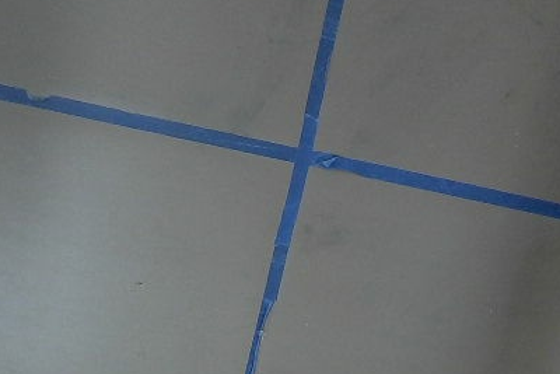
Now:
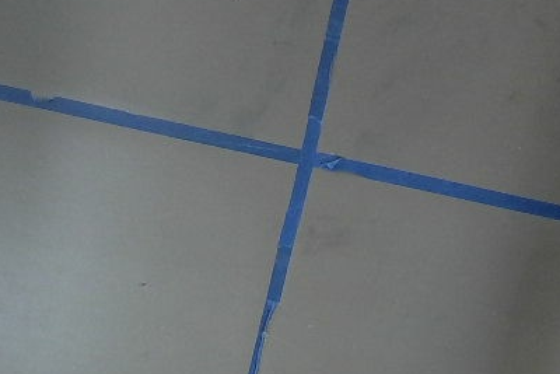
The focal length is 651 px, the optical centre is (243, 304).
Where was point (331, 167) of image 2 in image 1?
[327, 165]
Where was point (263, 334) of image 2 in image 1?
[261, 332]
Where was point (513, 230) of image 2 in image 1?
[509, 228]
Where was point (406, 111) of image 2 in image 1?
[403, 109]
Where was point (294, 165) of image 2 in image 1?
[291, 164]
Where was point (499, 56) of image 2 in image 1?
[495, 54]
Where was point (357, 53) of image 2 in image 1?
[354, 52]
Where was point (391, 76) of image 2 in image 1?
[387, 74]
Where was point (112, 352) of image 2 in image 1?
[109, 351]
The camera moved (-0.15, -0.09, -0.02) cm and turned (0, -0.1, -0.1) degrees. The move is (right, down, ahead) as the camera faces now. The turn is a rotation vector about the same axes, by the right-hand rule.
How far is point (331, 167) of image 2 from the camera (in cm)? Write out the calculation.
Same point in image 1: (327, 165)
Lens distortion: small
Corrected for the turn = (327, 165) rotated by (0, 0.1, 0.1) degrees = (328, 165)
Parallax in x = 328 - 331 = -3 px, too small to triangulate
Depth ≈ 44.3 cm
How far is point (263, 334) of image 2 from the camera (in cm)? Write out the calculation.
Same point in image 1: (261, 332)
Lens distortion: small
Corrected for the turn = (261, 332) rotated by (0, 0.1, 0.1) degrees = (262, 332)
Parallax in y = 332 - 334 = -2 px, too small to triangulate
Depth ≈ 47.0 cm
